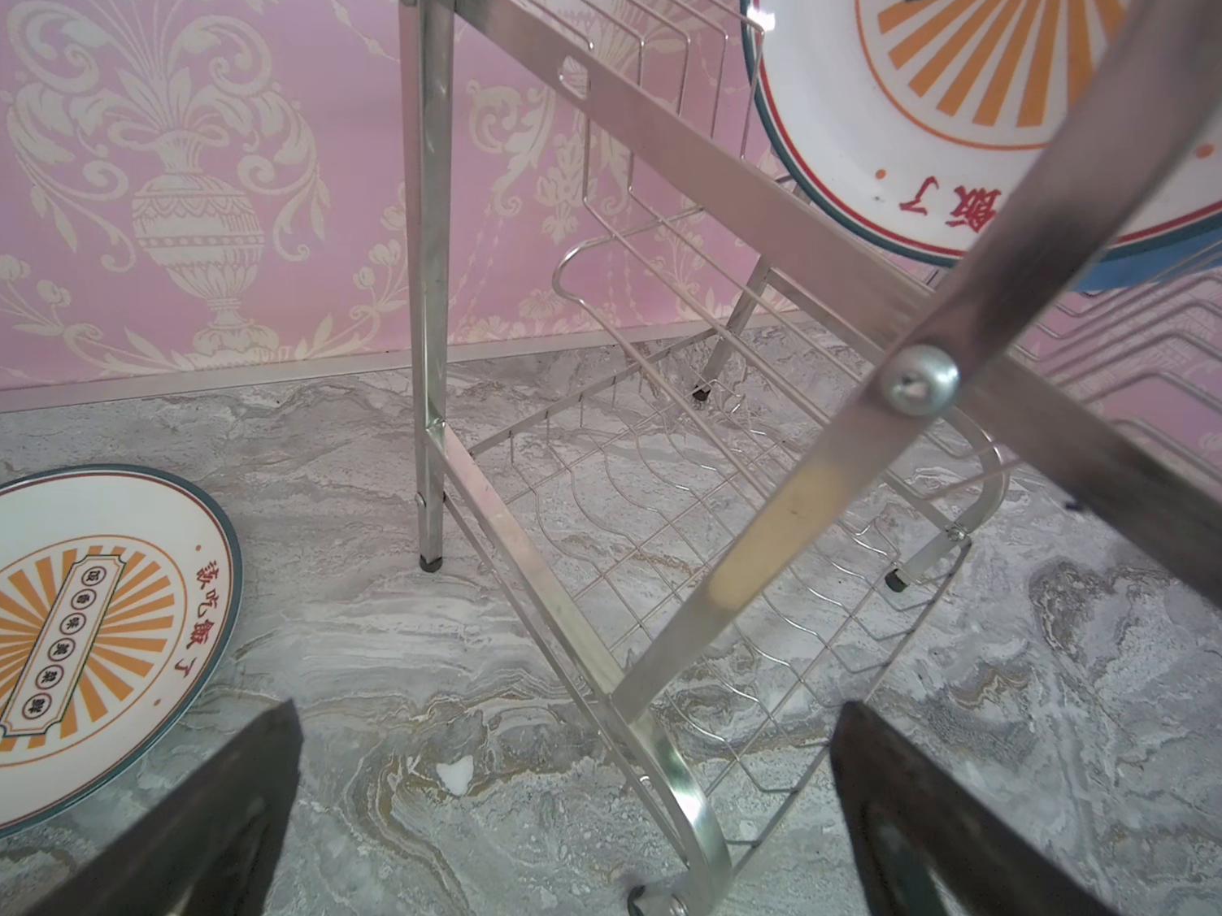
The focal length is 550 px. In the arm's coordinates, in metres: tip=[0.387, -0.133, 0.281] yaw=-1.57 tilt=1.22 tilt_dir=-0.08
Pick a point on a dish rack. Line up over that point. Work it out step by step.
Dish rack: pixel (980, 370)
Spot straight below the gripper: (463, 883)
Offset right in the image ≈ 0.049 m
Offset up in the image ≈ 0.031 m
Image right, in the arm's axes = (cos(yaw), sin(yaw)) = (cos(-1.57), sin(-1.57)) = (0.001, -1.000)
Image up, in the arm's axes = (-sin(yaw), cos(yaw)) = (1.000, 0.001)
Move = offset right * image right + offset up * image up = 0.049 * (0.001, -1.000) + 0.031 * (1.000, 0.001) = (0.031, -0.049) m
Target = tip + move = (0.387, -0.133) + (0.031, -0.049) = (0.418, -0.182) m
Length of the move = sqrt(0.031^2 + (-0.049)^2) = 0.058 m
Lined up before the move (within 0.02 m)? 0.058 >= 0.02, so no
